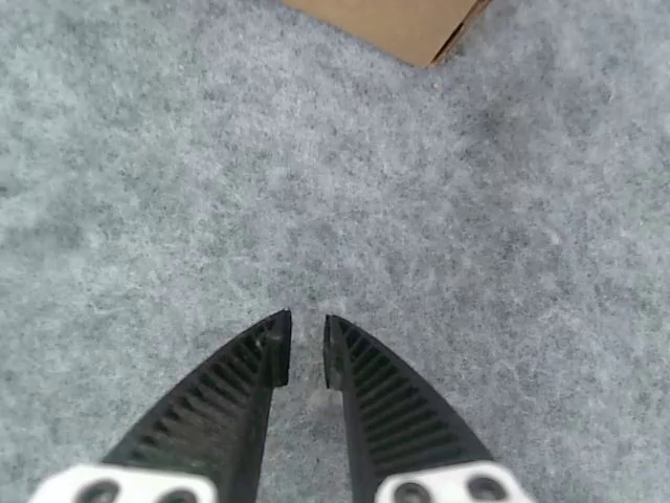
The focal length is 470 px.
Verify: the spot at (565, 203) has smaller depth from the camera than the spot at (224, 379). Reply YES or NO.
NO
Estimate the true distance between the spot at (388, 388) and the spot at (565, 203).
The real-world distance between the spot at (388, 388) and the spot at (565, 203) is approximately 4in.
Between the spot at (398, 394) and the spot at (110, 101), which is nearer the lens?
Out of the spot at (110, 101) and the spot at (398, 394), closest to the camera is the spot at (398, 394).
